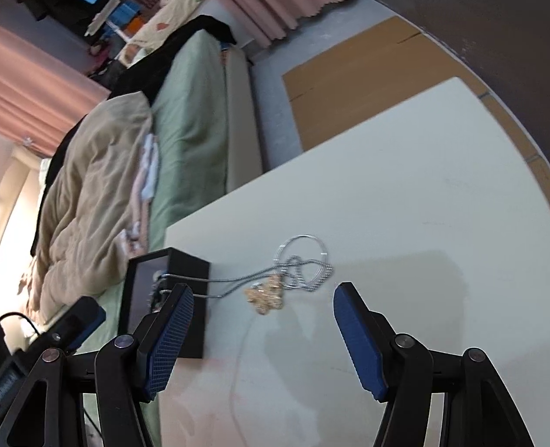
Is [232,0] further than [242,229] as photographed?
Yes

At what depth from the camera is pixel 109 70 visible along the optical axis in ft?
4.514

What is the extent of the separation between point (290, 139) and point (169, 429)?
95.9cm

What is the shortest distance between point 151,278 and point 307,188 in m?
0.241

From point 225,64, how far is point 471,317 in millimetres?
1184

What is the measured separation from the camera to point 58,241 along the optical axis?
664 mm

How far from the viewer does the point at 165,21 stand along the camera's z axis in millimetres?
1163

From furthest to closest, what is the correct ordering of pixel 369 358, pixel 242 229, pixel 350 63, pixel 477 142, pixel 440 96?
pixel 350 63 → pixel 242 229 → pixel 440 96 → pixel 477 142 → pixel 369 358

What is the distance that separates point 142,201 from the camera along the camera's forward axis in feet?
1.562

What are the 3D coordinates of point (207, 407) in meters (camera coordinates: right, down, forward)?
(-0.069, 0.197, 0.231)

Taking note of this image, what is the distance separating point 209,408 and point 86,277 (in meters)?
0.351

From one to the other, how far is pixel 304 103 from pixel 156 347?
108.7cm

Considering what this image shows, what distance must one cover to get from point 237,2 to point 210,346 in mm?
1530

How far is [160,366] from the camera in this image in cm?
7.4

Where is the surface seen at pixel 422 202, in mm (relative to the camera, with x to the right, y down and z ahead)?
(117, -16, 190)

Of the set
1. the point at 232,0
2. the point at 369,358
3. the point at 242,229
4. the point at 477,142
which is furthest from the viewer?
the point at 232,0

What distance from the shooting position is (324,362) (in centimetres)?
19.0

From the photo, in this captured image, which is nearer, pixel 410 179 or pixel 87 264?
pixel 410 179

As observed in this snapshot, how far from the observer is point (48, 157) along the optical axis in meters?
1.690

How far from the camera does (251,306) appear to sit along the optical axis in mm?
252

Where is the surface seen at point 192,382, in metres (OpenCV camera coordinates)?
(-0.091, 0.181, 0.255)

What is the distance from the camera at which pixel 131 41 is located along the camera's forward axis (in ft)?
4.021

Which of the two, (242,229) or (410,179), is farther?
(242,229)
